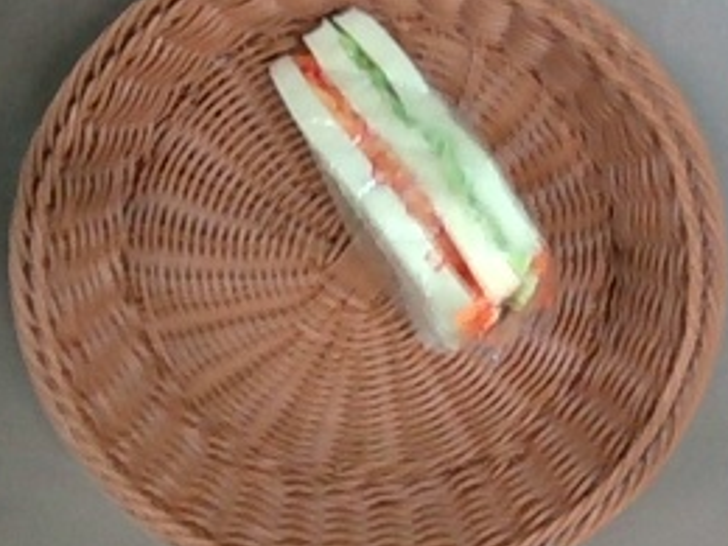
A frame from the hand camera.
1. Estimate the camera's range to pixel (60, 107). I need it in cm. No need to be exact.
43
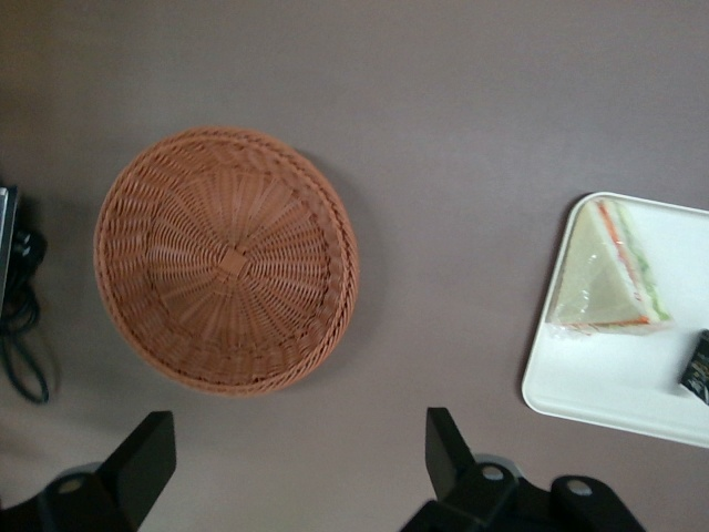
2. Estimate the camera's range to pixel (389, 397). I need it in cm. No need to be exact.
54
